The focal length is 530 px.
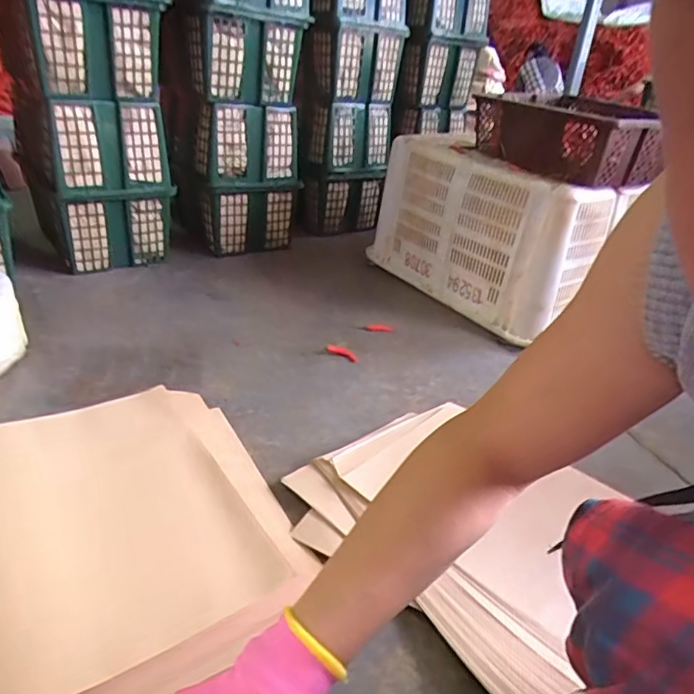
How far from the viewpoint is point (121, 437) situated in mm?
822

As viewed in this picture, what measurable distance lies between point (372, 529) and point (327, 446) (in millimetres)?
543

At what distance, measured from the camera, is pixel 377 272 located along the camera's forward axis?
1678 millimetres

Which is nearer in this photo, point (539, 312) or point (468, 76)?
point (539, 312)

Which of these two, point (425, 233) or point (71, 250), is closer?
point (71, 250)

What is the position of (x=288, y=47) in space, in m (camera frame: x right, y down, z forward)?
(-0.171, -0.873, 1.550)

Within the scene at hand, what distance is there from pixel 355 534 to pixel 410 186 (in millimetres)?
1381

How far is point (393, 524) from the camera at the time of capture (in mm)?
370

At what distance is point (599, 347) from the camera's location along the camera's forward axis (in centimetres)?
31.6

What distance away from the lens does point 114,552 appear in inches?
27.21

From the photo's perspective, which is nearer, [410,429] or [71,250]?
[410,429]

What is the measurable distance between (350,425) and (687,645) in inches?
30.25

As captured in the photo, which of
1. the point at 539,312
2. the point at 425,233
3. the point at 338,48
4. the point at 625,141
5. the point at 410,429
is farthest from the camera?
the point at 338,48

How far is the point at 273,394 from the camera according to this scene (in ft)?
3.414

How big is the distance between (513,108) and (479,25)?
2.593 ft

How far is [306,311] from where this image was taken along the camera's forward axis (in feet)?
4.613

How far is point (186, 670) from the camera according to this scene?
0.566 metres

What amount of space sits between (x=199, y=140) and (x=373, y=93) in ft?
2.304

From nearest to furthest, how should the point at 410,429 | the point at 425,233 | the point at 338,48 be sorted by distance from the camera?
the point at 410,429
the point at 425,233
the point at 338,48

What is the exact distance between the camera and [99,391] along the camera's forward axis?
1.016 metres

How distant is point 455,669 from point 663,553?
439 millimetres

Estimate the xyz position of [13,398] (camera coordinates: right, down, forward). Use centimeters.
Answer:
(-58.6, 9.1, 93.4)

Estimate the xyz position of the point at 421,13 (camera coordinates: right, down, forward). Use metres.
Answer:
(0.258, -1.163, 1.854)
